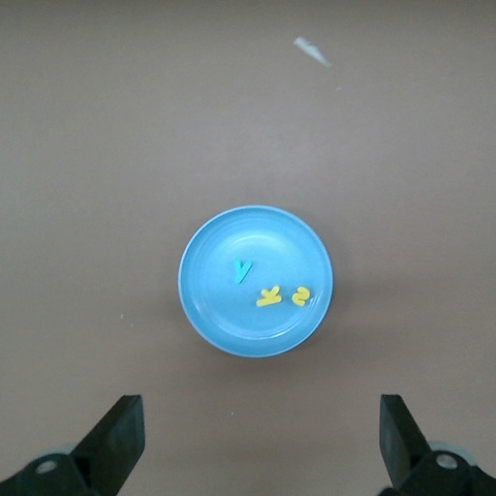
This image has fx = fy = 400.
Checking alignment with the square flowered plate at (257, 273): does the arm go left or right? No square flowered plate in view, so I can't say.
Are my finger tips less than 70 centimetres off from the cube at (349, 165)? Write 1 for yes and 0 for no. I don't see the cube anywhere in the frame.
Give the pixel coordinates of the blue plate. (214, 305)
